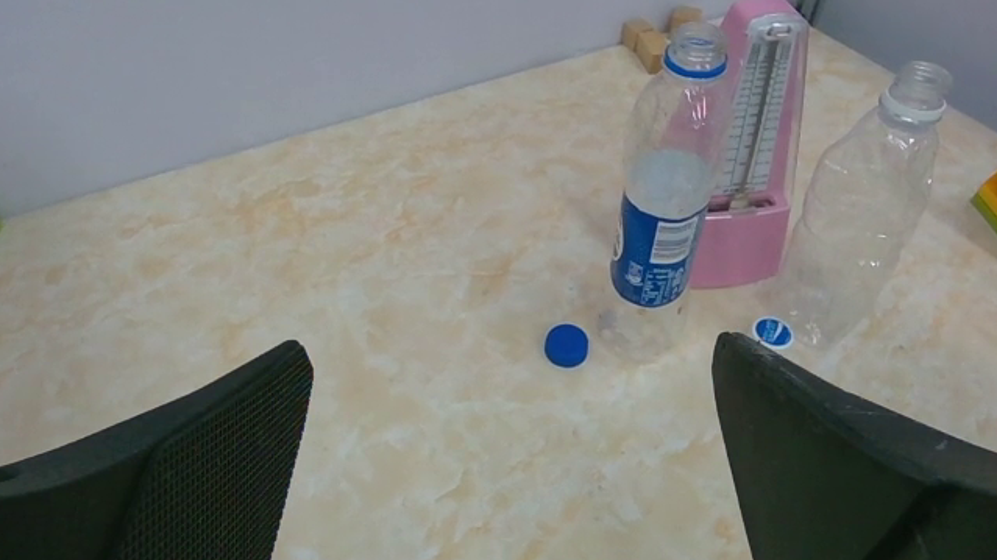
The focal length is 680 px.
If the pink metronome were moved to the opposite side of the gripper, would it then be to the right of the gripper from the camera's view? No.
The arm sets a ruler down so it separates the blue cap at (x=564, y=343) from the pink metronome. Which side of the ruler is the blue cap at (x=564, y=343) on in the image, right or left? Left.
